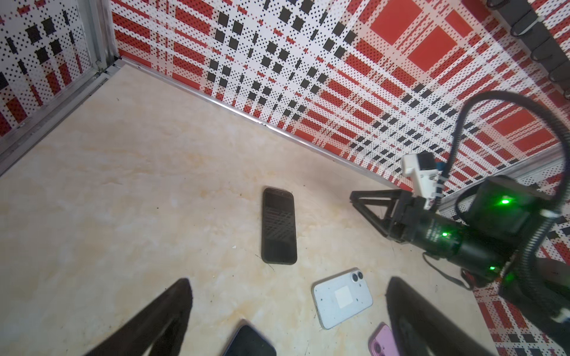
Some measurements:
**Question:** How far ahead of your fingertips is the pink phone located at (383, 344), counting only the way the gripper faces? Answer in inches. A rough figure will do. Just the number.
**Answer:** 6

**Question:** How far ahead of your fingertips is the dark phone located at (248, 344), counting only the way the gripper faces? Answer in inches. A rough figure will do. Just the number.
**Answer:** 4

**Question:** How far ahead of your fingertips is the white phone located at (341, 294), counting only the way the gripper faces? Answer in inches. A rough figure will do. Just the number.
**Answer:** 8

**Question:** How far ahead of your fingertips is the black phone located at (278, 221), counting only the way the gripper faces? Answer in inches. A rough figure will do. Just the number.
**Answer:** 11

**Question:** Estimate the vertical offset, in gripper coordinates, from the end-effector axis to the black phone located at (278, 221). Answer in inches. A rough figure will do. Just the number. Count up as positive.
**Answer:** -7

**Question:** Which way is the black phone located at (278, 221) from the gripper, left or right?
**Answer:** left

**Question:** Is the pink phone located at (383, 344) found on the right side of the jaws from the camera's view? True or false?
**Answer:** True

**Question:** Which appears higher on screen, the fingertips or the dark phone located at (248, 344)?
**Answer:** The fingertips

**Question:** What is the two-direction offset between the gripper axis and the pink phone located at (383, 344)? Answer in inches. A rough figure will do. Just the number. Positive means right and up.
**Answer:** (7, -15)

